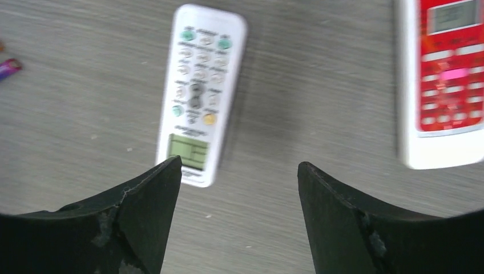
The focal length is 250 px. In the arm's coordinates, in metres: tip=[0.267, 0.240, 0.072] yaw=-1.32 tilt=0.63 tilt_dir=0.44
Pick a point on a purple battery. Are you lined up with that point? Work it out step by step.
Purple battery: pixel (12, 65)
Spot straight below the gripper: (249, 139)
Offset right in the picture ≈ -0.195 m
Offset up in the picture ≈ 0.059 m
Picture right, in the arm's axes = (cos(yaw), sin(yaw)) = (cos(-1.32), sin(-1.32)) = (0.248, -0.969)
Picture up, in the arm's axes = (-sin(yaw), cos(yaw)) = (0.969, 0.248)
Move = offset right · picture right + offset up · picture up = -0.195 · (0.248, -0.969) + 0.059 · (0.969, 0.248) = (0.009, 0.204) m
Goal = tip + move = (0.267, 0.240) + (0.009, 0.204) = (0.276, 0.444) m
Distance to move = √(0.009² + 0.204²) = 0.204 m
Lined up (within 0.02 m)? 0.204 ≥ 0.02, so no
